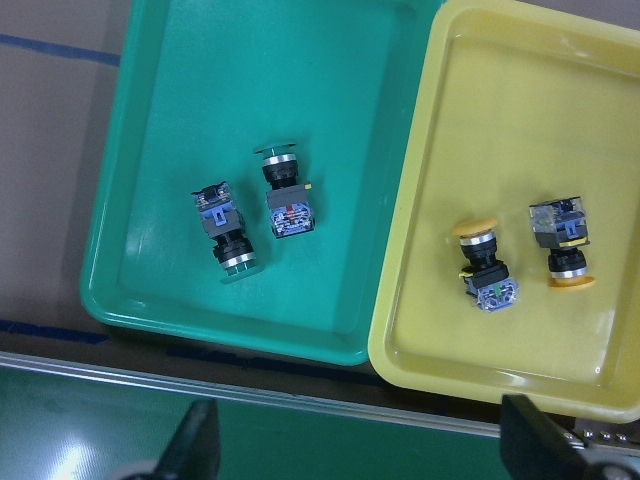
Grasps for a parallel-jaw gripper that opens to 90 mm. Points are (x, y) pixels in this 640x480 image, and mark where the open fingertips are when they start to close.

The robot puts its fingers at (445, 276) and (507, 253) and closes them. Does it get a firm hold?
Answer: Yes

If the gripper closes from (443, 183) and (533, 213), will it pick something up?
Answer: No

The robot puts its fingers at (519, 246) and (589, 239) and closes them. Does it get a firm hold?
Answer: Yes

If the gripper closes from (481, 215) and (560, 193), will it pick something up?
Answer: No

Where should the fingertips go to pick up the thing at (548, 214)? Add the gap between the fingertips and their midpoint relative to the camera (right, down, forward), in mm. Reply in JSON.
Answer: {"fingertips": [[548, 293], [570, 192]], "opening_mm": 90, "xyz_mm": [207, 3, 406]}

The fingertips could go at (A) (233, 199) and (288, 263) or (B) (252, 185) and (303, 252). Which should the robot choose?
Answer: B

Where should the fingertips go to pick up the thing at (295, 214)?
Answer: [[255, 196], [322, 182]]

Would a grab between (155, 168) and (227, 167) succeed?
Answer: No

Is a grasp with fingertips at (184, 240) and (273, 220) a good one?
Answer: Yes

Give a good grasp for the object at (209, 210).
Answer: [[198, 239], [258, 218]]

